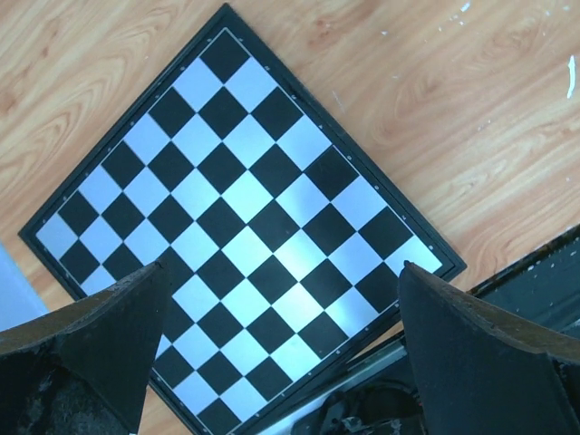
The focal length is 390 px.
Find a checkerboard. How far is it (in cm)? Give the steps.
Location: (226, 190)
Edge pixels: (124, 122), (339, 358)
Apparent size = √((339 - 124)² + (358 - 122)²) = 319 px
Real size ≈ 30.3 cm
Distance from the camera = focal length · real size / apparent size = 390 · 30.3 / 319 = 37.0 cm
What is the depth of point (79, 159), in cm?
40.8
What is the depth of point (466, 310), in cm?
9.7
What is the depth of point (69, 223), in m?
0.397
